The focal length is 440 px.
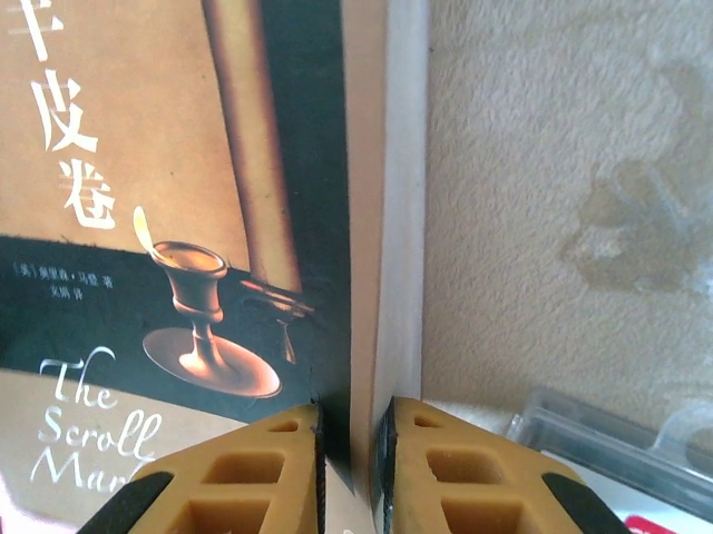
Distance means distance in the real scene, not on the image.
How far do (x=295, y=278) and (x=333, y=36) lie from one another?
4.2cm

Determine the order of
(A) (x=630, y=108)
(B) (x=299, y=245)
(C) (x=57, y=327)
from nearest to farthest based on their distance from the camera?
(A) (x=630, y=108), (B) (x=299, y=245), (C) (x=57, y=327)

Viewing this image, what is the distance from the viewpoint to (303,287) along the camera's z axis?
83 mm

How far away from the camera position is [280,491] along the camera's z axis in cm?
5.9

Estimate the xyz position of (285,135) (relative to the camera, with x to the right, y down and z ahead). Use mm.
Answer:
(-11, -22, 74)

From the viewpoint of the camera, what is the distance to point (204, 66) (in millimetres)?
74

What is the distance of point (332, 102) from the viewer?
68 mm

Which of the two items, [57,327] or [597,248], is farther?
[57,327]

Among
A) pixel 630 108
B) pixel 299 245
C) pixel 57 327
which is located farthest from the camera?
pixel 57 327

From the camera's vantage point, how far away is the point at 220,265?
0.089 m

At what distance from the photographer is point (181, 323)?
0.099 m

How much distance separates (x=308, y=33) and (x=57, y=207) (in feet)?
0.231

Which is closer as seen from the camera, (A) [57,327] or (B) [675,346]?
(B) [675,346]

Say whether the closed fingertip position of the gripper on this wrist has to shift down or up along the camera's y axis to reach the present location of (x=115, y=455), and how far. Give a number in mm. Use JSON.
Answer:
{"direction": "down", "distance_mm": 23}

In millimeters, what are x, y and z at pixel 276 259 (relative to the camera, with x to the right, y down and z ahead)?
(-15, -1, 83)

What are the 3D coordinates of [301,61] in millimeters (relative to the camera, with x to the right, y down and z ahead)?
(-8, -32, 68)

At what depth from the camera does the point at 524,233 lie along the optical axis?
73mm

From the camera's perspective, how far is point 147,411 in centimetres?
11.6

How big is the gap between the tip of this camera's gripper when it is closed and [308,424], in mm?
18

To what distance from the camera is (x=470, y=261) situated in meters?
0.079

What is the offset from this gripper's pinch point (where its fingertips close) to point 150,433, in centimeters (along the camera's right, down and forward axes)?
(-5.6, 1.2, 2.5)

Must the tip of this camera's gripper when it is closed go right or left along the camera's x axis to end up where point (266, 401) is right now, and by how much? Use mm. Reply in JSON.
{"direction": "left", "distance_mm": 20}

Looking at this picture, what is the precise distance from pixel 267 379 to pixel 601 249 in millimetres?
69

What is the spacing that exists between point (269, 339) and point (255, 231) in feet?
0.077

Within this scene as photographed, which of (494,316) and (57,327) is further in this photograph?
(57,327)

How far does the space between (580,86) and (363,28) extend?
32 mm
